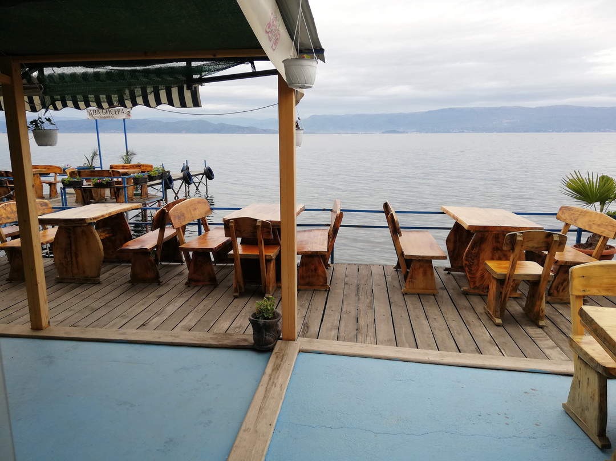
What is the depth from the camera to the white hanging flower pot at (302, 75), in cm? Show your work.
Edge pixels: (282, 62), (317, 62)
True span parallel to the image plane ≈ 19.4 cm
Span in pixels = 317 - 282 = 35 px
Focal length ≈ 410 px
Distance = focal length · true span / span in pixels = 410 · 19.4 / 35 = 227.3 cm
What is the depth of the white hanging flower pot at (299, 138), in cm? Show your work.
Edge pixels: (299, 128), (299, 147)
True span parallel to the image plane ≈ 24.6 cm
Span in pixels = 147 - 128 = 19 px
Distance = focal length · true span / span in pixels = 410 · 24.6 / 19 = 530.8 cm
